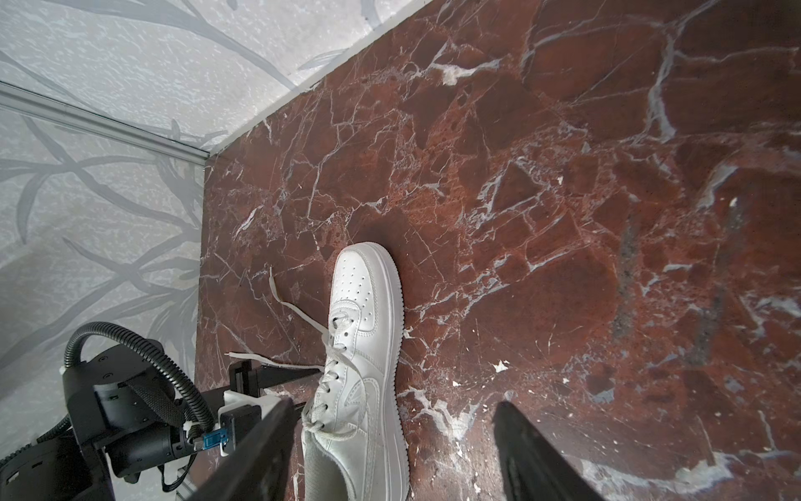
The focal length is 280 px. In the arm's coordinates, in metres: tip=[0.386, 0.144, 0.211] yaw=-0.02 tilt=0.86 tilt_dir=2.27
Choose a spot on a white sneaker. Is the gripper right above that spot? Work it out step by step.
White sneaker: pixel (354, 444)
Spot straight below the gripper: (524, 338)
Gap right in the image ≈ -0.133 m
Gap up in the image ≈ -0.090 m
Image right, in the arm's axes = (cos(yaw), sin(yaw)) = (cos(-0.02), sin(-0.02)) = (1.000, -0.020)
Image up, in the arm's axes = (-sin(yaw), cos(yaw)) = (0.020, 1.000)
Move = gap right × image right + gap up × image up = -0.133 × (1.000, -0.020) + (-0.090) × (0.020, 1.000) = (-0.135, -0.087) m
Target = tip + move = (0.386, 0.144) + (-0.135, -0.087) = (0.251, 0.057) m
Length of the move = √((-0.135)² + (-0.087)²) = 0.161 m
Lined up (within 0.02 m)? 0.161 ≥ 0.02, so no
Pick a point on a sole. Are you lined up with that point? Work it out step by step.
Sole: pixel (393, 430)
Spot straight below the gripper: (524, 338)
Gap right in the image ≈ -0.135 m
Gap up in the image ≈ -0.100 m
Image right, in the arm's axes = (cos(yaw), sin(yaw)) = (cos(-0.02), sin(-0.02)) = (1.000, -0.020)
Image up, in the arm's axes = (-sin(yaw), cos(yaw)) = (0.020, 1.000)
Move = gap right × image right + gap up × image up = -0.135 × (1.000, -0.020) + (-0.100) × (0.020, 1.000) = (-0.137, -0.097) m
Target = tip + move = (0.386, 0.144) + (-0.137, -0.097) = (0.249, 0.047) m
Length of the move = √((-0.137)² + (-0.097)²) = 0.168 m
Lined up (within 0.02 m)? 0.168 ≥ 0.02, so no
